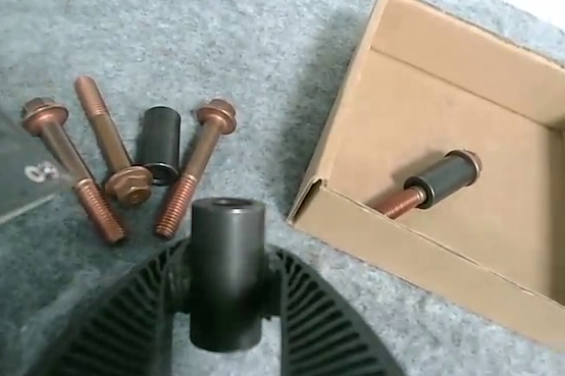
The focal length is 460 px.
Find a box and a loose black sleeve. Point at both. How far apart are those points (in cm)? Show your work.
Box: pixel (342, 218), depth ≈ 18.8 cm
Loose black sleeve: pixel (159, 141), depth ≈ 20.2 cm
Gap in the image plane ≈ 8.4 cm
Depth gap = 20.2 - 18.8 = 1.4 cm
Total distance = √(gap in the image plane² + depth gap²) = √(8.4² + 1.4²) = 8.5 cm
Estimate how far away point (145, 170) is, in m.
0.192
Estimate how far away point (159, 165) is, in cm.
19.6
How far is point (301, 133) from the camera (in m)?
0.241
